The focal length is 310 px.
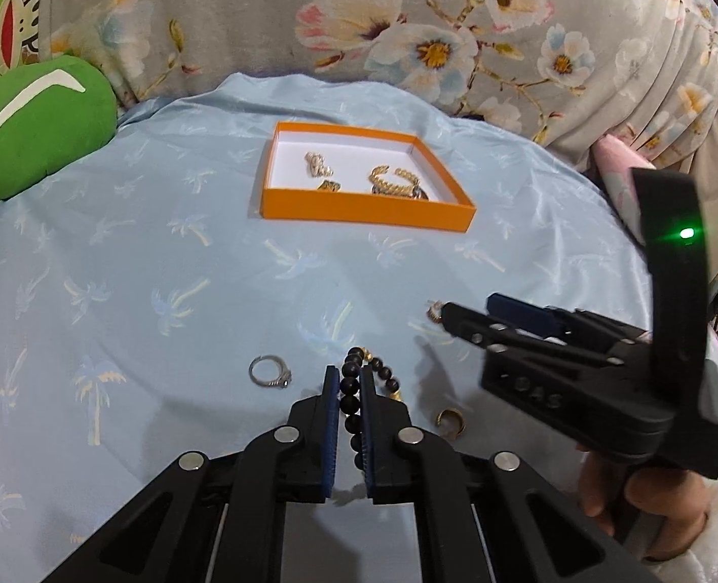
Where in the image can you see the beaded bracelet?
[350, 369]

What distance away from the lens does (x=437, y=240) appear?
0.288 m

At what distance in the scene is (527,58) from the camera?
0.440m

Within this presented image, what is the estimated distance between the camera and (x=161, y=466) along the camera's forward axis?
0.366 feet

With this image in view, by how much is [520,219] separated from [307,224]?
0.283m

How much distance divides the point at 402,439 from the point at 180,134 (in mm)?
487

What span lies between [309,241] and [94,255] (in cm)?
19.1

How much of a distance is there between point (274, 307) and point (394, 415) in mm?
131

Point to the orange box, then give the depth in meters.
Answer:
(365, 213), 0.276 meters

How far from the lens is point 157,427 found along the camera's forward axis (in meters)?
0.124

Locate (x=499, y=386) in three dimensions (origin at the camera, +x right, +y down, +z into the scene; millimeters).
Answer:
(55, 37, 110)

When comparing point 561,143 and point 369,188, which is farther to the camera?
point 561,143

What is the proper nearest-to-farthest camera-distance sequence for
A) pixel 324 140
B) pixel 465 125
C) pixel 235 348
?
1. pixel 235 348
2. pixel 324 140
3. pixel 465 125

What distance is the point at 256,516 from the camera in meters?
0.044

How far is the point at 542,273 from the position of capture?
288mm

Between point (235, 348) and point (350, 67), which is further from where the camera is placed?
point (350, 67)

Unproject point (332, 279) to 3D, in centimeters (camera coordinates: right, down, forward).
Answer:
(-1.9, -0.9, 22.4)

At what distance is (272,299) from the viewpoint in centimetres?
20.0

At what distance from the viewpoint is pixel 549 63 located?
43.6 centimetres
